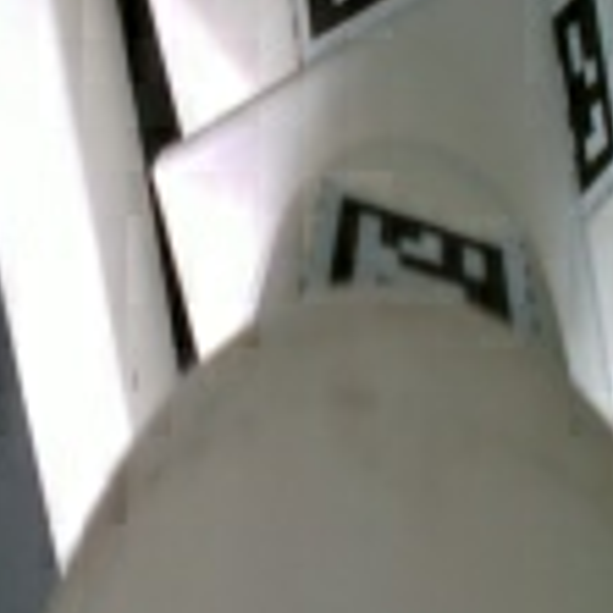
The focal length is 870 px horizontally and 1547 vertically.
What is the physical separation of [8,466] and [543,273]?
5.62 inches

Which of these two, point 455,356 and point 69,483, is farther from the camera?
point 69,483

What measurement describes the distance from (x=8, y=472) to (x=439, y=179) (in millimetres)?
135

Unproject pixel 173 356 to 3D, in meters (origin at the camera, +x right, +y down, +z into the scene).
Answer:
(-0.029, 0.006, 0.191)

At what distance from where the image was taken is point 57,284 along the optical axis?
165 millimetres

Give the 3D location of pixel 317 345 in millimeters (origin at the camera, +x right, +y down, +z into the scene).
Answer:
(1, 2, 65)

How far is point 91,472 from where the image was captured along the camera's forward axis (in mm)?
174

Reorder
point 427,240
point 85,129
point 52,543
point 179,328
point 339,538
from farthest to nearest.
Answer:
point 52,543, point 179,328, point 85,129, point 427,240, point 339,538

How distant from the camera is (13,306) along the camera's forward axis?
167 mm

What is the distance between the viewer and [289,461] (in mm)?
60

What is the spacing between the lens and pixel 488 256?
0.105 meters

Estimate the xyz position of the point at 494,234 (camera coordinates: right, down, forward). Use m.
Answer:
(0.023, -0.005, 0.109)

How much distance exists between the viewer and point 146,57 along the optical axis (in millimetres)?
183

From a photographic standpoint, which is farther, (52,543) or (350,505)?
(52,543)

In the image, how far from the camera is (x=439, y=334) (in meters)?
0.065

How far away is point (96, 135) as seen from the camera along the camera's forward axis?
6.54 inches

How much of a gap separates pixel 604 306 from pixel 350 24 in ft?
0.197

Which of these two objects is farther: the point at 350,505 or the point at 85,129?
the point at 85,129

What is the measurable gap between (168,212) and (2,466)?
105 mm

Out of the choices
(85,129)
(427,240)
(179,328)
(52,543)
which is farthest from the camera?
(52,543)

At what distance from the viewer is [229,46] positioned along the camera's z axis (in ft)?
0.554
